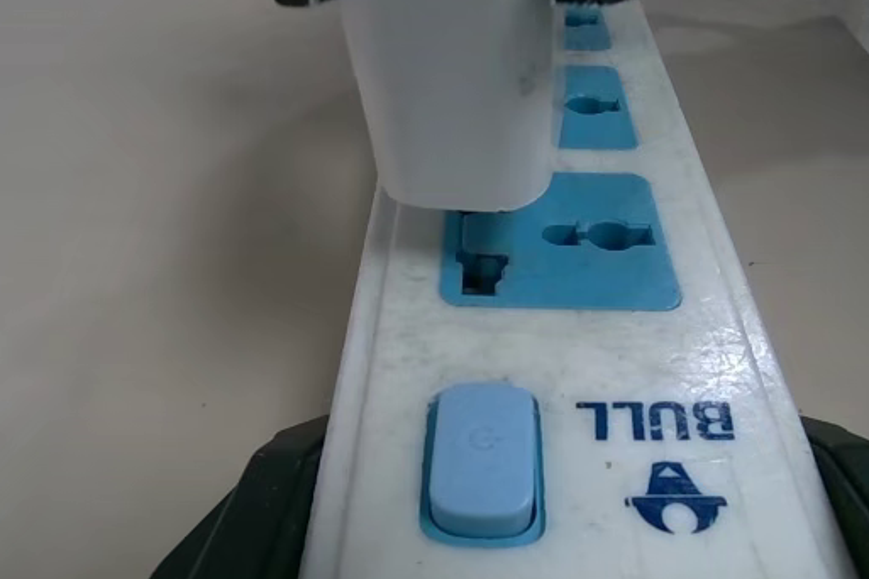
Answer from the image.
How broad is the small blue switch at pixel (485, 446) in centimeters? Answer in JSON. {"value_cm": 1.1}
